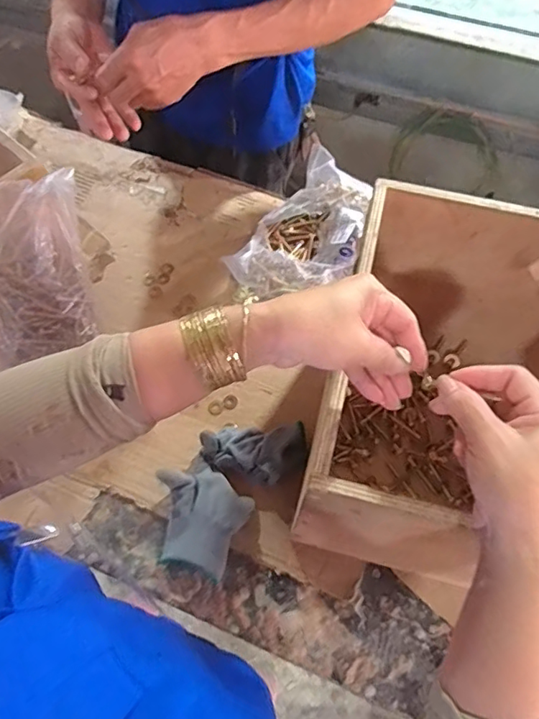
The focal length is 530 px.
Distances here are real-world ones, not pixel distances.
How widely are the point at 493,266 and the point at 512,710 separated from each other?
0.447 meters

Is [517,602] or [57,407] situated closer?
[517,602]

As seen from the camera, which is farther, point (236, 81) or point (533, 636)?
point (236, 81)

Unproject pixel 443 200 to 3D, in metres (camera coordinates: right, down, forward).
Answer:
(0.175, -0.160, 0.536)

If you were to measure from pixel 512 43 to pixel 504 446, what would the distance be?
131.5cm

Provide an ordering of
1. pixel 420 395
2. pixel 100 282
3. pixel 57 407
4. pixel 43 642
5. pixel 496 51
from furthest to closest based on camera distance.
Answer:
1. pixel 496 51
2. pixel 100 282
3. pixel 420 395
4. pixel 57 407
5. pixel 43 642

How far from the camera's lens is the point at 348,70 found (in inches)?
56.44

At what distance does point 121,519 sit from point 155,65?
52.6 cm

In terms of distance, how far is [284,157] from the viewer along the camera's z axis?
92.6 centimetres

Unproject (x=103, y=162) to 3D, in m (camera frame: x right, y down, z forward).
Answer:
(-0.275, -0.325, 0.881)

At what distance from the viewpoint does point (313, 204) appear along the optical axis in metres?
0.792

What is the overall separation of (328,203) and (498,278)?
0.919 ft

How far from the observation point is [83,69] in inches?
25.34

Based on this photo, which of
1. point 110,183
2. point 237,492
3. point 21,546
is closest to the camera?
point 21,546

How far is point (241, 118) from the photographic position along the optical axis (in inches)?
32.26

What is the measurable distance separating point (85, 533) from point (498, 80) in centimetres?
142.0

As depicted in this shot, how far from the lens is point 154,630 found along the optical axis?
32.0 cm

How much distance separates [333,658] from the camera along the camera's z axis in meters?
0.559

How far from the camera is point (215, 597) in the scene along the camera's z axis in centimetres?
58.3

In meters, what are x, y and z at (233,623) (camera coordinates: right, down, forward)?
(-0.039, 0.283, 0.572)

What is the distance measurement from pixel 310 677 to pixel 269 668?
0.100 meters

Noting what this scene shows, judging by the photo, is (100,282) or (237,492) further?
(100,282)

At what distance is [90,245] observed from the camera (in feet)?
2.607
